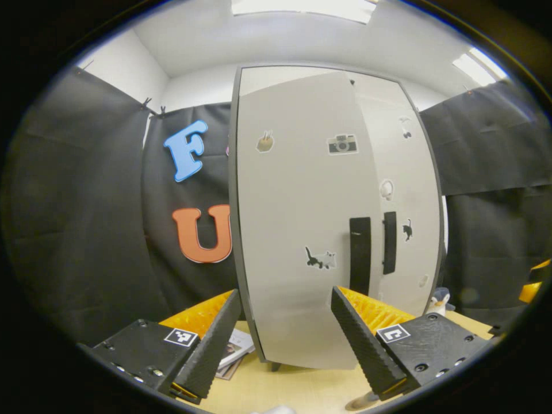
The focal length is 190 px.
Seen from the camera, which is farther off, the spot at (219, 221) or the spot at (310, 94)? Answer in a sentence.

The spot at (219, 221) is further away.

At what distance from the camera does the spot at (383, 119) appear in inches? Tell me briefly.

About 12.2 inches from the camera.

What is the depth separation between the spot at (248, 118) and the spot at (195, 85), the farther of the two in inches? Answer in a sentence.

The spot at (195, 85) is 19.6 inches farther back.

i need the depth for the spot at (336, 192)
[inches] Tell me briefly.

11.3 inches from the camera.

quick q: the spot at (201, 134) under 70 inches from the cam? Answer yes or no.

Yes.

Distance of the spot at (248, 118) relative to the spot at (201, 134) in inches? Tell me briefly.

Around 24.4 inches.

